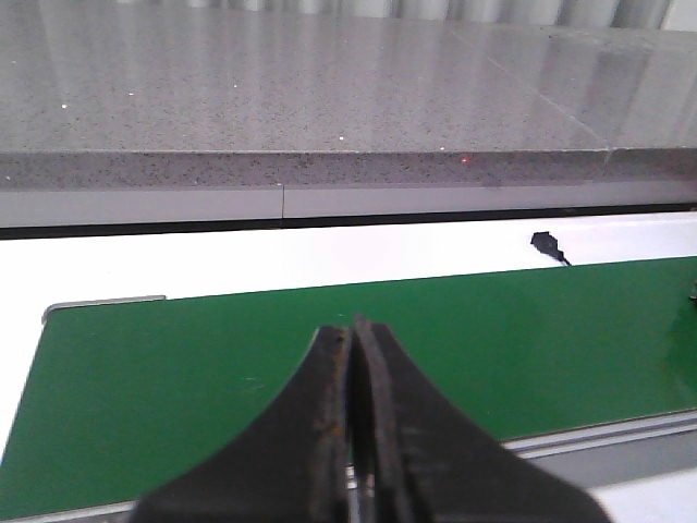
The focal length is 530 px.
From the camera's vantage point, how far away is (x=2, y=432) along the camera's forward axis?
14.58 inches

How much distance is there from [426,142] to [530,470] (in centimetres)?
54.6

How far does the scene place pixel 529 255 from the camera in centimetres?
59.5

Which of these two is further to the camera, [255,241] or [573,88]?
[573,88]

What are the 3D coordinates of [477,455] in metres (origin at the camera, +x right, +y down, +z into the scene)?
(0.016, 0.028, 0.069)

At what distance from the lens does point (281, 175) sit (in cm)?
56.0

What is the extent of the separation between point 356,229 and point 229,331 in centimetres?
26.9

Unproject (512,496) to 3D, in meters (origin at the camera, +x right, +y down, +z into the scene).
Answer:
(0.018, 0.029, 0.061)

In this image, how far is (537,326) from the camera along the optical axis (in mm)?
395

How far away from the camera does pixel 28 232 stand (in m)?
0.557

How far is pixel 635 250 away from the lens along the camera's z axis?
0.621 meters

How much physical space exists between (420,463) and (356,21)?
110.1 cm

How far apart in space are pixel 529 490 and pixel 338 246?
1.705 feet

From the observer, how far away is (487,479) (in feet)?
0.210

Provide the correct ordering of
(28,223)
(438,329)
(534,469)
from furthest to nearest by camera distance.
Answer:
(28,223) > (438,329) > (534,469)

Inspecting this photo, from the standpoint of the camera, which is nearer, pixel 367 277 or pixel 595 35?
pixel 367 277

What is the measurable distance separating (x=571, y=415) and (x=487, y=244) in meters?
0.297

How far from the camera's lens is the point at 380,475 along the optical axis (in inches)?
2.94

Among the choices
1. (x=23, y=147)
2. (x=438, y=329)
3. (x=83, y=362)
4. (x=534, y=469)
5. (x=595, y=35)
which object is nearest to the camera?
(x=534, y=469)

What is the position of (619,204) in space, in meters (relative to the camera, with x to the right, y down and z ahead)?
(0.348, -0.043, 0.696)

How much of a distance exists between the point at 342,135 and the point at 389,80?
8.69 inches

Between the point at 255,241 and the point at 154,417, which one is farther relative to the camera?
the point at 255,241

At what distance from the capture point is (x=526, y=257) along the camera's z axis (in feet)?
1.939
